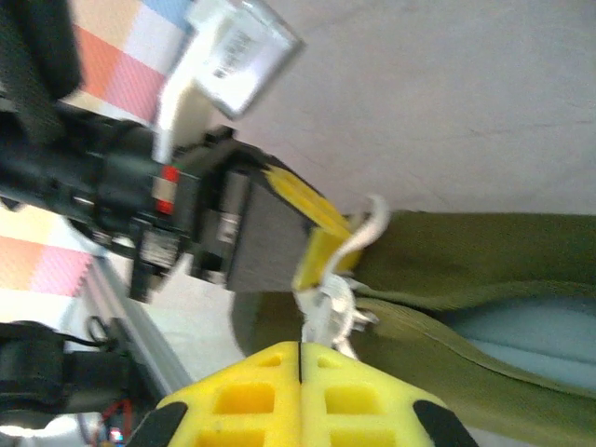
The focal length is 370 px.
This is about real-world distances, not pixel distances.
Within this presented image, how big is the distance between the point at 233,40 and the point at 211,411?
127 millimetres

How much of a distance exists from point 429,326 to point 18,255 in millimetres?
668

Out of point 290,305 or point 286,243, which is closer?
point 286,243

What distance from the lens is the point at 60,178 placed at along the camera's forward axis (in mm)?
166

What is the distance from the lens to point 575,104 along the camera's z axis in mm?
175

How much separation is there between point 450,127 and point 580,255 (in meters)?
0.11

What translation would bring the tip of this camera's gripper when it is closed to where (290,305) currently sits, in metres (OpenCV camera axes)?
(-0.004, 0.014, 0.129)

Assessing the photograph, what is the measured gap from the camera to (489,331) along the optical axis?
0.15m

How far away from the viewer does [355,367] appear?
76 mm

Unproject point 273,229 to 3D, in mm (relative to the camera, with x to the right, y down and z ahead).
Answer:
(-9, 2, 167)

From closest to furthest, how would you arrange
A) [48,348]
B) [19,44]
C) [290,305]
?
[19,44]
[290,305]
[48,348]

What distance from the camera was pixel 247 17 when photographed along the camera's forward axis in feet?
0.44

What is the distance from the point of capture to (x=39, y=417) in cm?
33.0

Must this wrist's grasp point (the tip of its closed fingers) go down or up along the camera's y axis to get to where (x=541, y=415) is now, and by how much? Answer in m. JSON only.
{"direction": "down", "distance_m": 0.032}

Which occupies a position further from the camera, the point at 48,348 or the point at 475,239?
the point at 48,348

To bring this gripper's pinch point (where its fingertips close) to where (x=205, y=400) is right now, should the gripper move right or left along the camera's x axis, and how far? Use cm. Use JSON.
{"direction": "left", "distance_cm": 1.7}

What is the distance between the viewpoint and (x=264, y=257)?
0.564 ft

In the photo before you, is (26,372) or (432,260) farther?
(26,372)

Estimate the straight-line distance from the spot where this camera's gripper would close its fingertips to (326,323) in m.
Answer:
0.06

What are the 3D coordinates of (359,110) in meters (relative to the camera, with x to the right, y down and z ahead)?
(0.050, -0.087, 0.277)

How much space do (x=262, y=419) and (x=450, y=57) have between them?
246 mm

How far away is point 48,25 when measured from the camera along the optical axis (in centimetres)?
13.7

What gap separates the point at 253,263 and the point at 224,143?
0.06m

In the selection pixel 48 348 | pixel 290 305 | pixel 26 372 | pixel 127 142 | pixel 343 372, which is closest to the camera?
pixel 343 372

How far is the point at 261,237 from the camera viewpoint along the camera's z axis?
0.553 ft

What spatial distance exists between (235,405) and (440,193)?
0.585 feet

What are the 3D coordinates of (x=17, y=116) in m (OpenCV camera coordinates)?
(-0.120, -0.047, 0.157)
